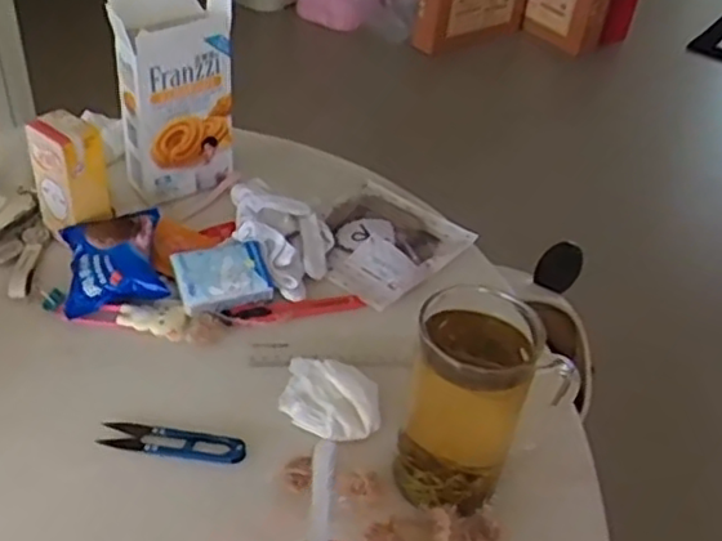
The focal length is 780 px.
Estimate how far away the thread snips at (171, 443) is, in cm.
53.4
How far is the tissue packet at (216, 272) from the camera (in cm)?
63.7
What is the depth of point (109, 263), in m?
0.63
